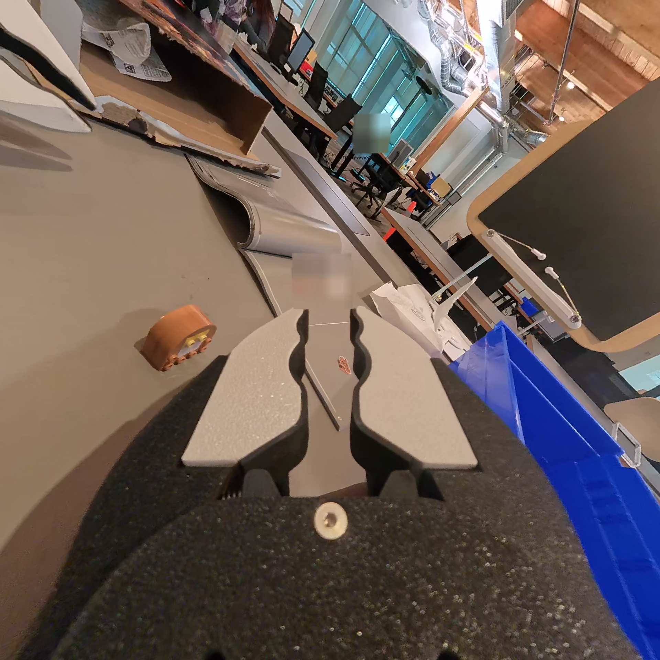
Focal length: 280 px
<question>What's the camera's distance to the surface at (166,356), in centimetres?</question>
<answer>Close to 14.5 cm.</answer>
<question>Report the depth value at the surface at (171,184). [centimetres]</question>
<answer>Roughly 26.6 cm from the viewpoint.</answer>
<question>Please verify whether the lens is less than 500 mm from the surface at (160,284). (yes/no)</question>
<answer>yes</answer>
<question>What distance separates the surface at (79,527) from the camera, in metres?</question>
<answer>0.101 m, roughly.</answer>
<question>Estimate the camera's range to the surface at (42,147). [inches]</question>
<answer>It's about 7.8 in away.</answer>
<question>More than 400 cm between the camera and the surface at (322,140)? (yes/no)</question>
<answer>no</answer>
